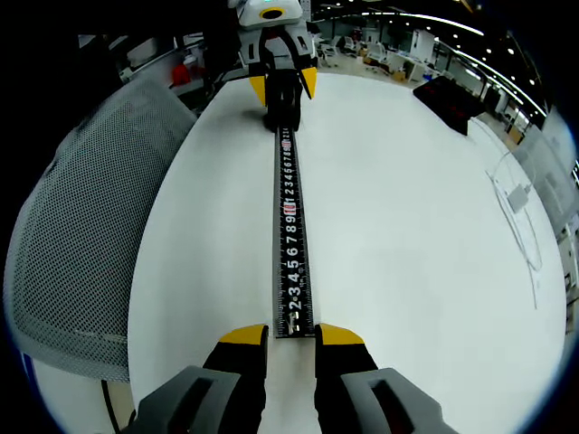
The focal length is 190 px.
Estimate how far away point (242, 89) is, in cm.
34.8
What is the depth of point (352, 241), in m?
0.155
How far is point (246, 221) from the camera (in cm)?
16.9
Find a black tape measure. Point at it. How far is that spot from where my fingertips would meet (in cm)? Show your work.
Where the fingertips would meet: at (296, 318), depth ≈ 12.5 cm
Black tape measure: at (294, 321), depth ≈ 12.0 cm
Forward = object depth - fingertip depth = 12.0 - 12.5 = -0.5 cm
Right of the fingertips ≈ -0.1 cm
Down from the fingertips ≈ 0.0 cm
Total distance = √(forward² + right² + down²) = √((-0.5)² + (-0.1)² + 0.0²) = 0.5 cm
